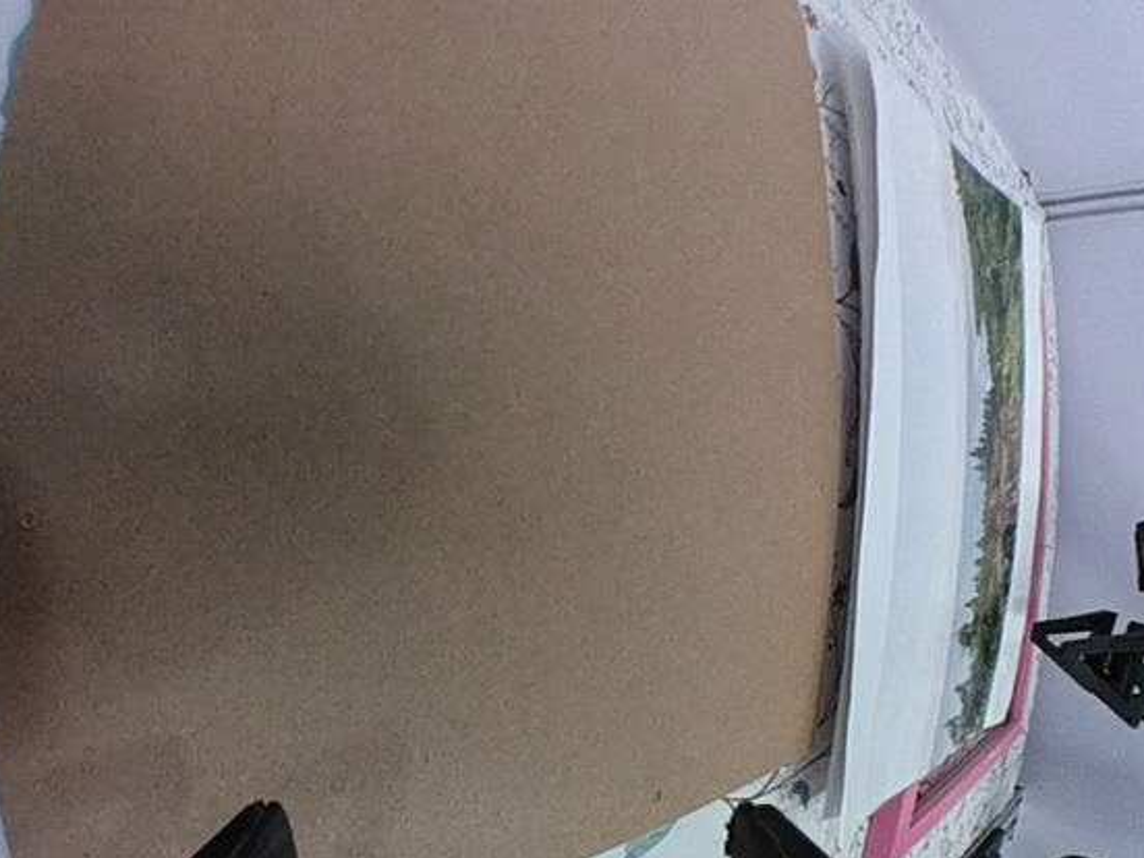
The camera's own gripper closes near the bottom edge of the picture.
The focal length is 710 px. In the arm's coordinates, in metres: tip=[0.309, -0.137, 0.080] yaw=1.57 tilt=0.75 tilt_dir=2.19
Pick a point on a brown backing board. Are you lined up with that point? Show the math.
Brown backing board: pixel (401, 481)
Going straight down, the gripper lands at: (316, 705)
Gap right in the image ≈ 0.023 m
Gap up in the image ≈ 0.051 m
Image right, in the arm's axes = (cos(yaw), sin(yaw)) = (cos(1.57), sin(1.57)) = (0.001, 1.000)
Image up, in the arm's axes = (-sin(yaw), cos(yaw)) = (-1.000, 0.001)
Move = gap right × image right + gap up × image up = 0.023 × (0.001, 1.000) + 0.051 × (-1.000, 0.001) = (-0.051, 0.023) m
Target = tip + move = (0.309, -0.137) + (-0.051, 0.023) = (0.258, -0.114) m
Length of the move = √((-0.051)² + 0.023²) = 0.056 m
Lined up (within 0.02 m)? 0.056 ≥ 0.02, so no
